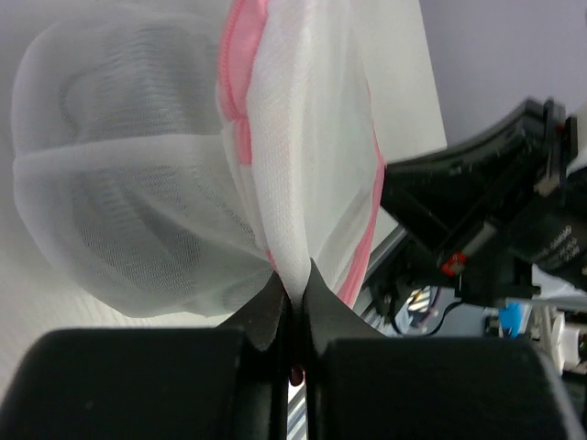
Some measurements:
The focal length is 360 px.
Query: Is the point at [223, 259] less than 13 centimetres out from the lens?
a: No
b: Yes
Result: a
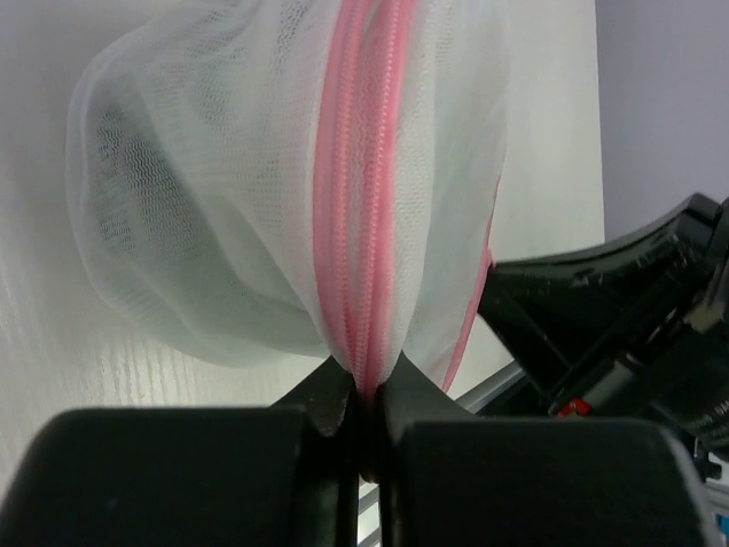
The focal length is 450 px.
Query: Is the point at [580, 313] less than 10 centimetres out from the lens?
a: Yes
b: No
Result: b
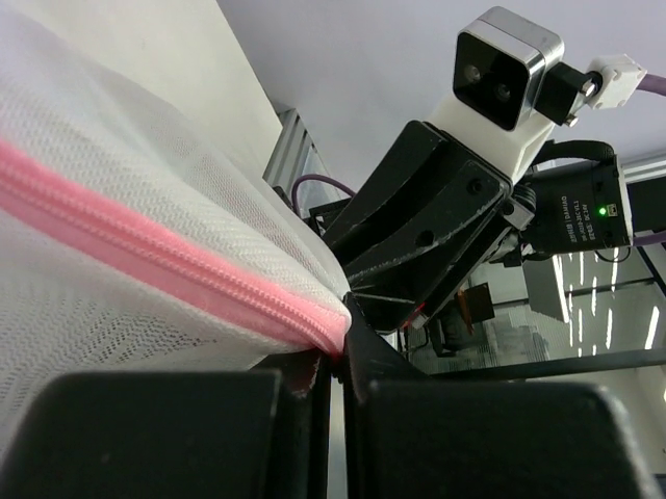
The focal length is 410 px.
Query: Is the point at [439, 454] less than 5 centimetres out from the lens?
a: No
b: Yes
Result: b
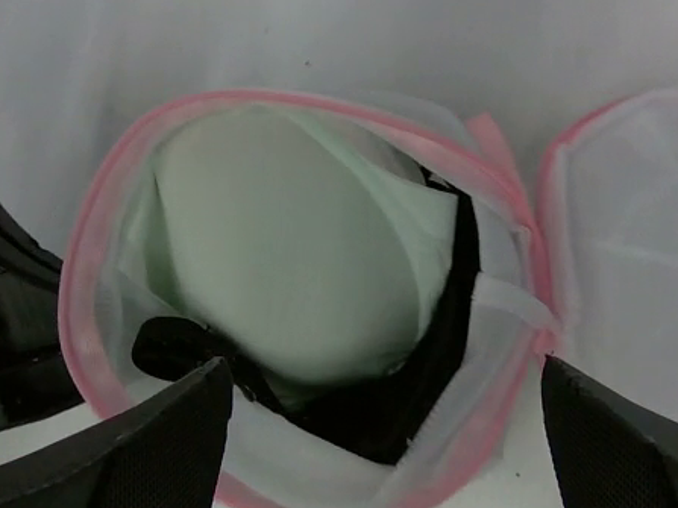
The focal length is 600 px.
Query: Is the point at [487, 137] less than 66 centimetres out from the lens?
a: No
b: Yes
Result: b
